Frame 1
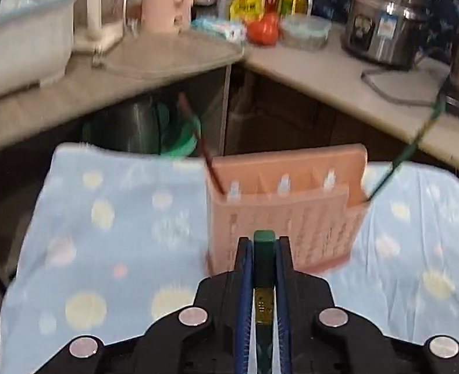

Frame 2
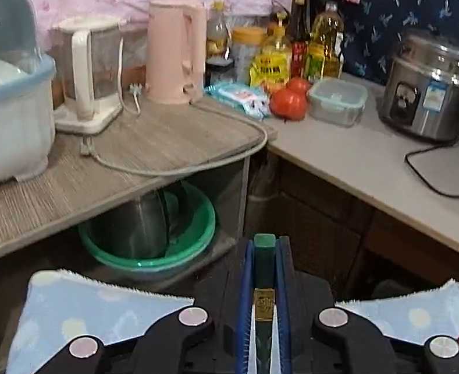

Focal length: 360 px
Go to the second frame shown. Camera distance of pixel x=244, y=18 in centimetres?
Around 105.9 centimetres.

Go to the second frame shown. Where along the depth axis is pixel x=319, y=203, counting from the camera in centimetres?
89.6 centimetres.

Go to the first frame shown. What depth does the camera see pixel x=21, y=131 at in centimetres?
54.1 centimetres, roughly.

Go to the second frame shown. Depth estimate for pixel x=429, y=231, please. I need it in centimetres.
It's about 56.2 centimetres away.

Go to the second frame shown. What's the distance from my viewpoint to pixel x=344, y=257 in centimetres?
Roughly 89.8 centimetres.

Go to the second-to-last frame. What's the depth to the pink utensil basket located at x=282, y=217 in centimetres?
Looks like 35.4 centimetres.

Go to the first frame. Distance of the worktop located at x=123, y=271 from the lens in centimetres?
Around 42.3 centimetres.

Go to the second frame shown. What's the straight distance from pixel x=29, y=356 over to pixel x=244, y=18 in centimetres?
I'd say 106.6 centimetres.

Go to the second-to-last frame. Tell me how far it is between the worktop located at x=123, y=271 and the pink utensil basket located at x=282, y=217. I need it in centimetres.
Close to 21.1 centimetres.

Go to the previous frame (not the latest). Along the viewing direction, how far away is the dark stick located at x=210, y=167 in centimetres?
36.2 centimetres or so.

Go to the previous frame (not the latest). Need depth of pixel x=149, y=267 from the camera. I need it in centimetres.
Roughly 43.2 centimetres from the viewpoint.

